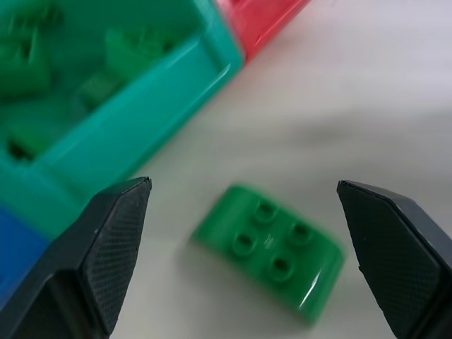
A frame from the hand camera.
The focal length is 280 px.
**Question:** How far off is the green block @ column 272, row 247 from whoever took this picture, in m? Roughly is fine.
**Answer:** Estimated at 0.13 m.

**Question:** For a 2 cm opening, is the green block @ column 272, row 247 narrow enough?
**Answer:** no

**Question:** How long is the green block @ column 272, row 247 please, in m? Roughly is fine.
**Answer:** It comes to about 0.07 m.

